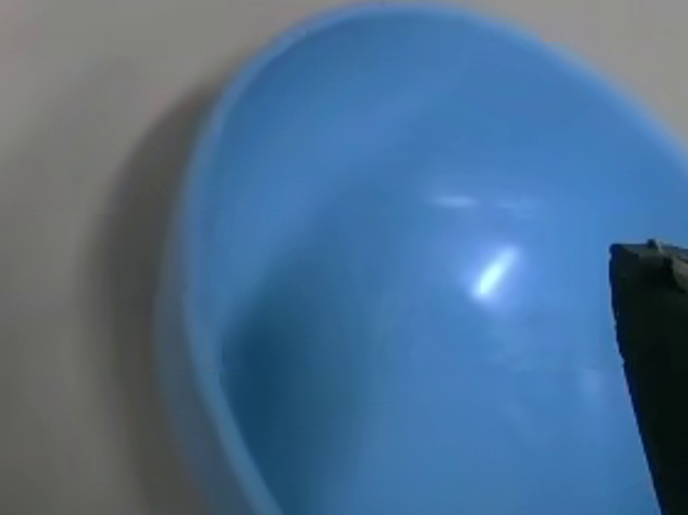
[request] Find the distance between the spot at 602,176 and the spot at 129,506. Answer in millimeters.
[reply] roughly 136mm
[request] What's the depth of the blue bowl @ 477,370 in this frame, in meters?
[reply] 0.233m.
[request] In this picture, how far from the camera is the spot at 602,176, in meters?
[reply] Maybe 0.242m.
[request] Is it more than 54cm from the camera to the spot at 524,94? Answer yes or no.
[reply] No.
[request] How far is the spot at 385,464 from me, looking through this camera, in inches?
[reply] The depth is 8.3in.
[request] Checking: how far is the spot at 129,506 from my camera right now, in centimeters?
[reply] Looks like 18.0cm.
